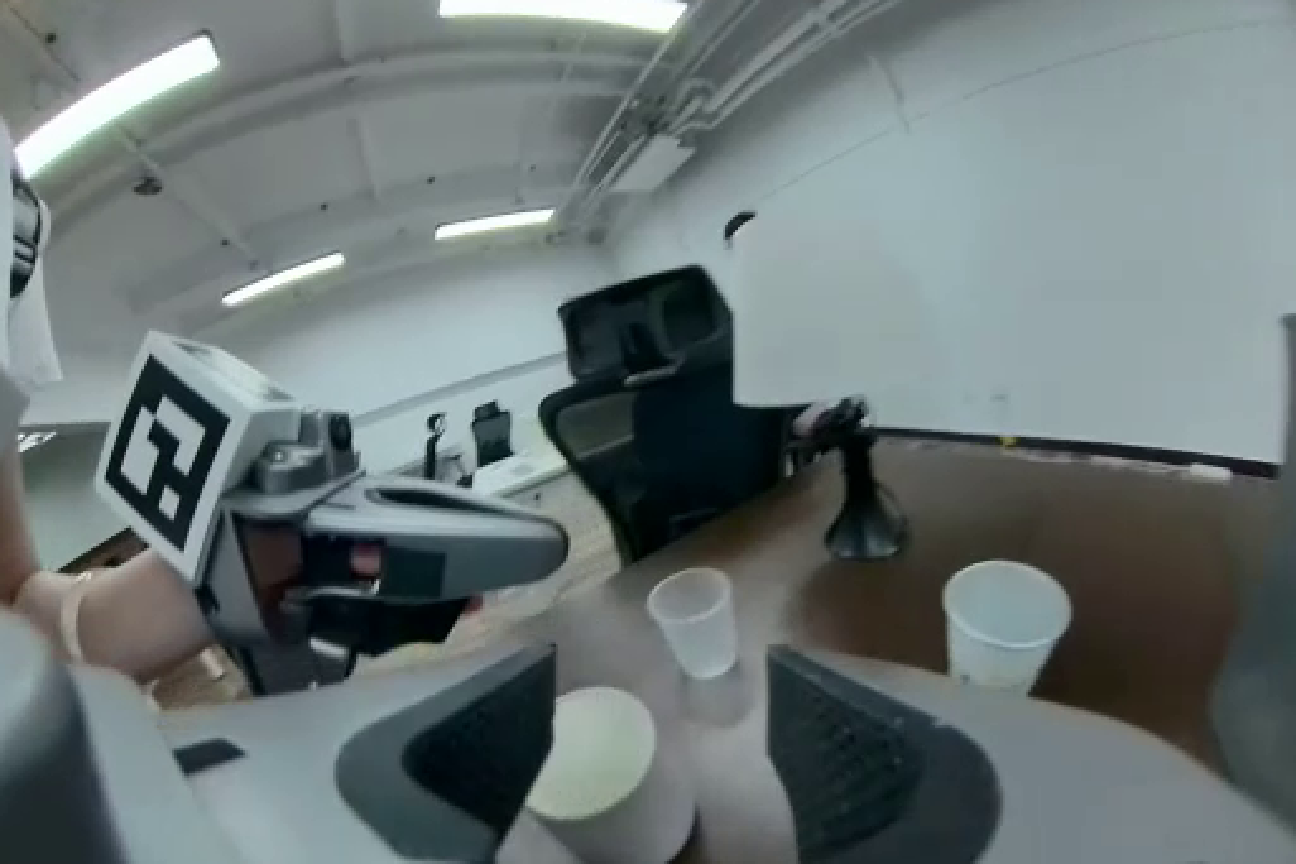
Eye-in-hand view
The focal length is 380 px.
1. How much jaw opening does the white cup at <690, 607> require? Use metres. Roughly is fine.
0.06
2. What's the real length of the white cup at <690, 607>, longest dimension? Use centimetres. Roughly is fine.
9
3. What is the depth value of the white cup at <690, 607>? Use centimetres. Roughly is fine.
34
